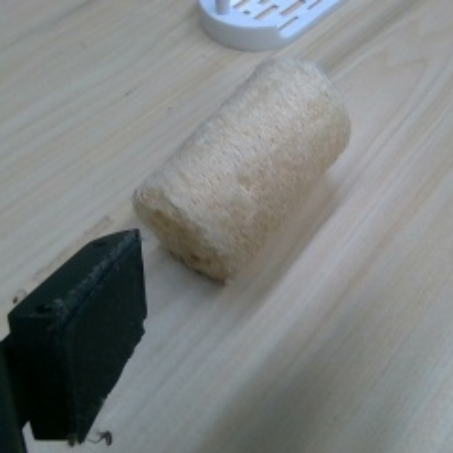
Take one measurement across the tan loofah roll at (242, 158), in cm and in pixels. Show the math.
Real size ≈ 4.4 cm
Endpoints: (205, 121), (292, 208)
Size in pixels = √((292 - 205)² + (208 - 121)²) = 123 px
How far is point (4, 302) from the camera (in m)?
0.163
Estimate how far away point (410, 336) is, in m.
0.155
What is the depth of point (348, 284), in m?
0.165
